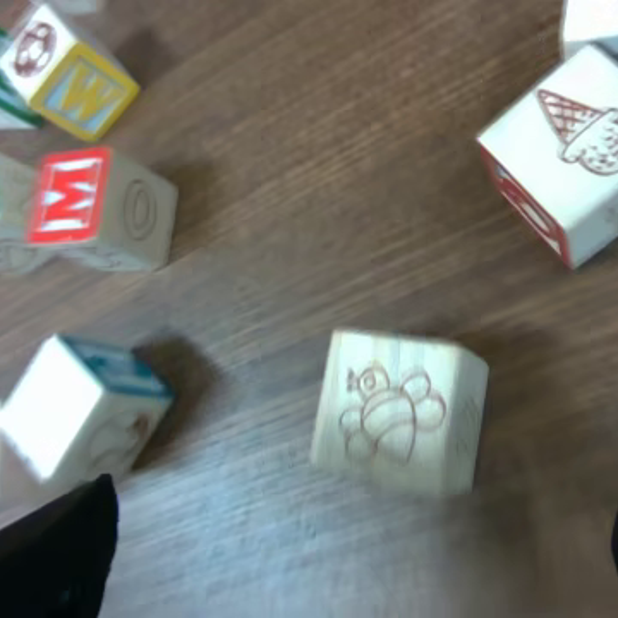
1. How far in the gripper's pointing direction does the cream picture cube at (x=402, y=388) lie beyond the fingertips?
About 27 mm.
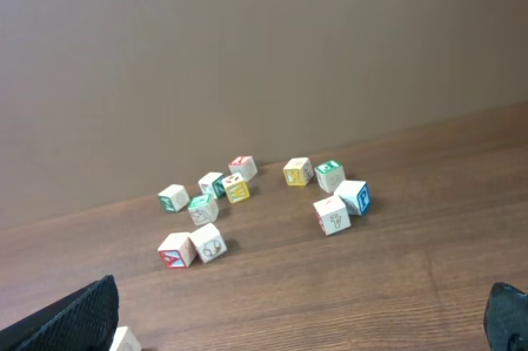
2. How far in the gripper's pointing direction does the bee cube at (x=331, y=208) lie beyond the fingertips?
About 293 mm.
